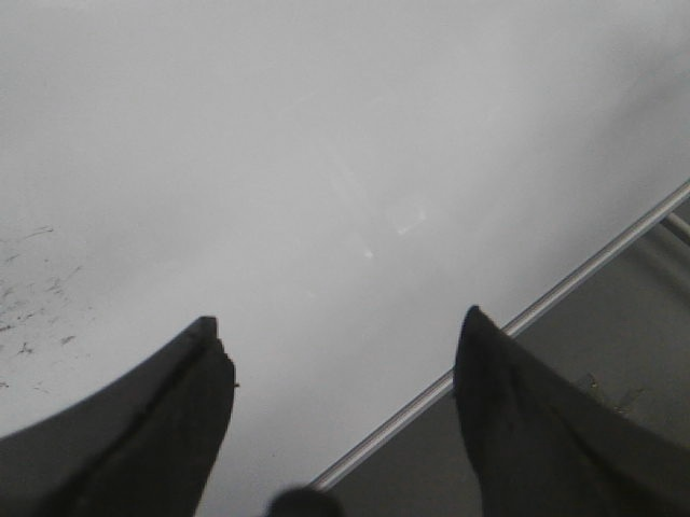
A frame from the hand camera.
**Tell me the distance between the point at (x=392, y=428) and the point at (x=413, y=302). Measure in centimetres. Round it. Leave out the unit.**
11

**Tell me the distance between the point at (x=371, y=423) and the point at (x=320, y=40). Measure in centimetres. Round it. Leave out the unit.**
29

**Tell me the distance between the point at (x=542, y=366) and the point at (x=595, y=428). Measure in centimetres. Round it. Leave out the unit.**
2

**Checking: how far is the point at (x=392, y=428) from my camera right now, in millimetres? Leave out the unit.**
428

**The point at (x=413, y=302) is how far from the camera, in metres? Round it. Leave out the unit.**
0.40

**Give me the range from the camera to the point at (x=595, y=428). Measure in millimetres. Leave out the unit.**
74

